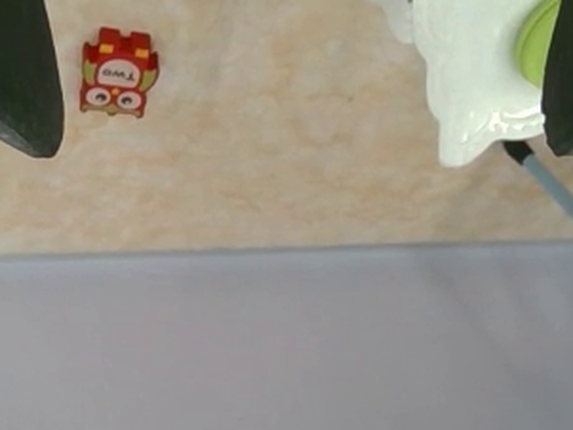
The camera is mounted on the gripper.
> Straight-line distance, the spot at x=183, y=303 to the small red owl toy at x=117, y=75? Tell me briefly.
Roughly 28.6 centimeters.
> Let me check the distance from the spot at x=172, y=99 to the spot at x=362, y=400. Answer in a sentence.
They're about 33.9 centimeters apart.
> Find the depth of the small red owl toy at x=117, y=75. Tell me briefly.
60.3 centimeters or so.
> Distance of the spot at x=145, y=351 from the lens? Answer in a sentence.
It's 77.8 centimeters away.
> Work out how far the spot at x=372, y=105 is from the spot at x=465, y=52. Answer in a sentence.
The distance is about 39.5 centimeters.
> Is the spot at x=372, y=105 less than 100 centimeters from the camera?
Yes
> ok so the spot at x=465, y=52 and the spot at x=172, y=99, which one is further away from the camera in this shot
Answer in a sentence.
The spot at x=172, y=99 lies farther out.
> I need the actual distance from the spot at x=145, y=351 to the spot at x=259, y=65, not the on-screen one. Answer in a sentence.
I get 30.1 centimeters.
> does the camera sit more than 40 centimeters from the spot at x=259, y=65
Yes
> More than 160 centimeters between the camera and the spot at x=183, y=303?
No
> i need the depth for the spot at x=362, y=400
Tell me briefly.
Somewhere near 78.3 centimeters.
